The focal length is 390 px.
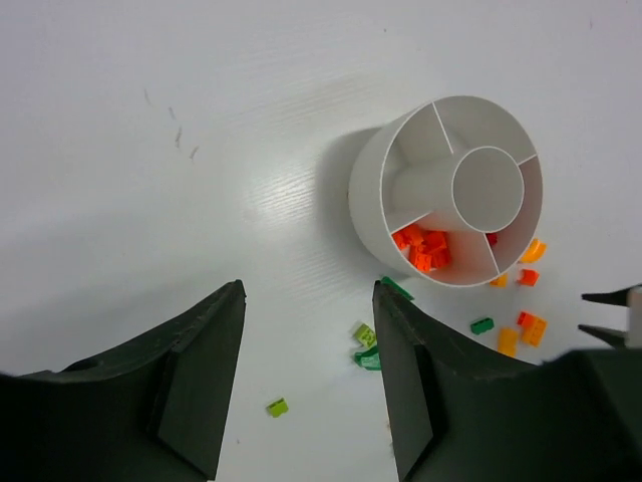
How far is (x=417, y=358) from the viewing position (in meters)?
0.080

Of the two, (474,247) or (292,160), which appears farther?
(292,160)

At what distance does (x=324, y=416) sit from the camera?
1.240 ft

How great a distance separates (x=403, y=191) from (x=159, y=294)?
224 millimetres

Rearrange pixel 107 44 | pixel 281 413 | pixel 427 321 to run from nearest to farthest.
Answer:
pixel 427 321 < pixel 107 44 < pixel 281 413

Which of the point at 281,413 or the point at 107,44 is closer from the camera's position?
the point at 107,44

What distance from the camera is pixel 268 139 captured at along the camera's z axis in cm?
34.9

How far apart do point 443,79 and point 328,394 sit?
1.091 feet

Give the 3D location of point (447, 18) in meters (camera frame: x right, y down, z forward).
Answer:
(0.125, -0.225, 0.394)

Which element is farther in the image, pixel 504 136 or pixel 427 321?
pixel 504 136

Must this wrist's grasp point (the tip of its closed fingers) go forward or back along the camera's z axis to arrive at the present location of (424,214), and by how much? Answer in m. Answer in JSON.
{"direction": "forward", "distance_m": 0.145}

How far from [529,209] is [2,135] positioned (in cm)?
42.2

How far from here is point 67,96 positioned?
0.997 feet

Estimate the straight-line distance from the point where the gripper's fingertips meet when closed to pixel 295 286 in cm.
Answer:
21.6

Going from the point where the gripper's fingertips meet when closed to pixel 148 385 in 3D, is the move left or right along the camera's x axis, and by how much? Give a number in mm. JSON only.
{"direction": "left", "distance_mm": 25}

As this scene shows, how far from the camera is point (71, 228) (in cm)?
30.9

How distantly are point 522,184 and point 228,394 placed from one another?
0.838 feet

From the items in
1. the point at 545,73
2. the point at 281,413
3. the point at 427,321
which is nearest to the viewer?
the point at 427,321

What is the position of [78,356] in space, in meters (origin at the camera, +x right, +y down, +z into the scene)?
(-0.199, 0.093, 0.315)

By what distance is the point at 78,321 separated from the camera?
0.313m

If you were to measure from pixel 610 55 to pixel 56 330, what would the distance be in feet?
2.089

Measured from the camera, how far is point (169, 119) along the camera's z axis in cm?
32.5

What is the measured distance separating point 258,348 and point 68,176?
0.211 metres

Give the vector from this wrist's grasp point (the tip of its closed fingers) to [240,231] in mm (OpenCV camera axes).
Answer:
(-68, -27, 197)

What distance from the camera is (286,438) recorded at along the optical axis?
1.208ft

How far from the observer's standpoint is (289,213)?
358mm

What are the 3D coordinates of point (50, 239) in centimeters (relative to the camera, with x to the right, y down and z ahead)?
(-21.5, -0.1, 30.5)
